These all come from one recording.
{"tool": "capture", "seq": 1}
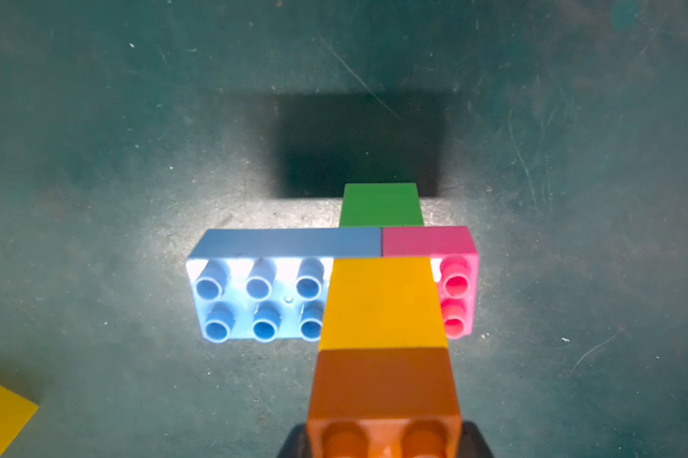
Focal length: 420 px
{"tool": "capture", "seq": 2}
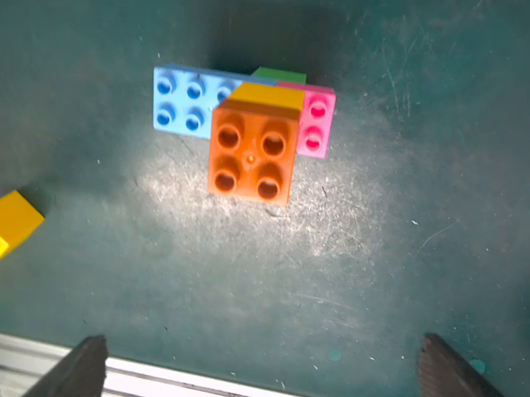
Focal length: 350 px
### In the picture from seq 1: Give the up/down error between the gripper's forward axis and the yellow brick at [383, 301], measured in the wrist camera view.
Up 1.7 centimetres

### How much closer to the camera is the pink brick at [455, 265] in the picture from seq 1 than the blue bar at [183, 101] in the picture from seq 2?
5.6 centimetres

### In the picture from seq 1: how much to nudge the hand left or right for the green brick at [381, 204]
Right 0.3 centimetres

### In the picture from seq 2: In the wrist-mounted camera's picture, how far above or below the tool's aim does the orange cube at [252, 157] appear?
Up 3.2 centimetres

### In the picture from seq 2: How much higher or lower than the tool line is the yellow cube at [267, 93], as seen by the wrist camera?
Up 4.5 centimetres

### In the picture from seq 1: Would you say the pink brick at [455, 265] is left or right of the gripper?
Right

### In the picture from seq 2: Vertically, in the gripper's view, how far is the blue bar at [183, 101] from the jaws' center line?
Up 3.1 centimetres

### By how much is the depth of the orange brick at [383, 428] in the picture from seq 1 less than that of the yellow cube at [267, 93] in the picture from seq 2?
7.1 centimetres

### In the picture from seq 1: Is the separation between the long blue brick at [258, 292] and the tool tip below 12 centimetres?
Yes

